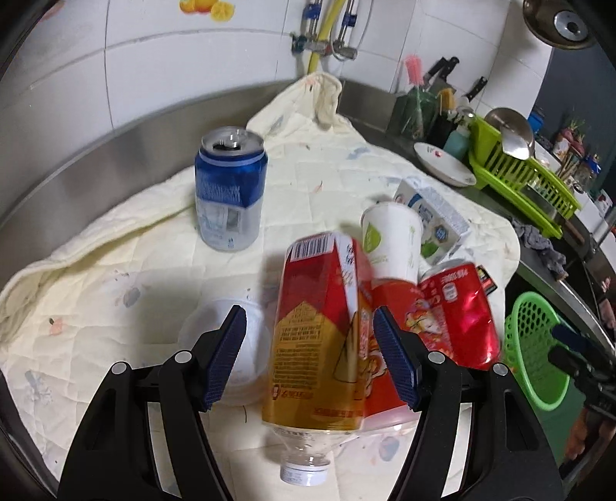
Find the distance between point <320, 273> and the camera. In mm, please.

158 millimeters

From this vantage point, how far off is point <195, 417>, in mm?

47 millimeters

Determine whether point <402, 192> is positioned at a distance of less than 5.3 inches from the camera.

no

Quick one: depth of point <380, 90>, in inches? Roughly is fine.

22 inches

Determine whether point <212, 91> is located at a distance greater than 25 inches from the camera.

no

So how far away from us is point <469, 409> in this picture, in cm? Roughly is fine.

16 centimeters

